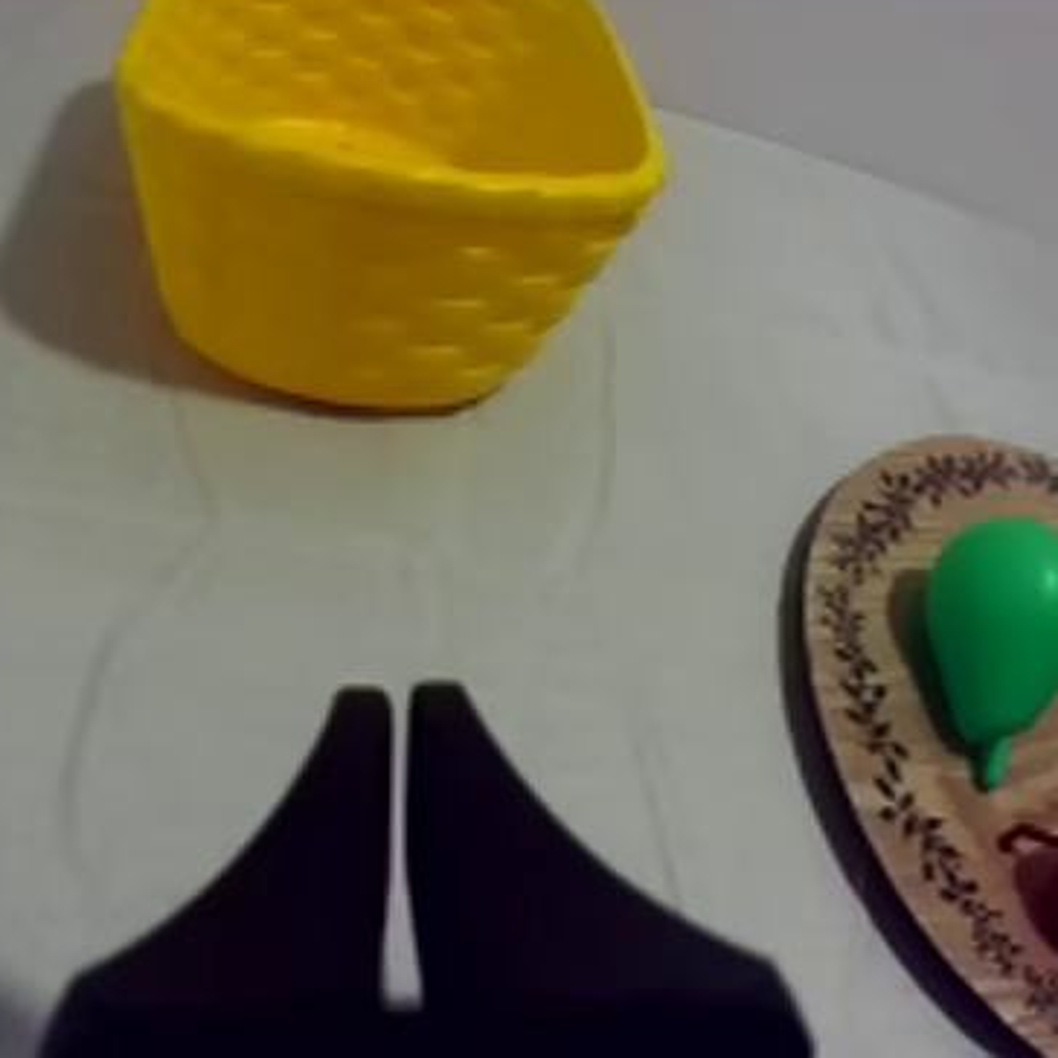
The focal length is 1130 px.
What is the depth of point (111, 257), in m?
0.464
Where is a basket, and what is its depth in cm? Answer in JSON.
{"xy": [434, 222], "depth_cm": 34.2}
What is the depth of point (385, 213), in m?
0.338
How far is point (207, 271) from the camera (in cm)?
37.9
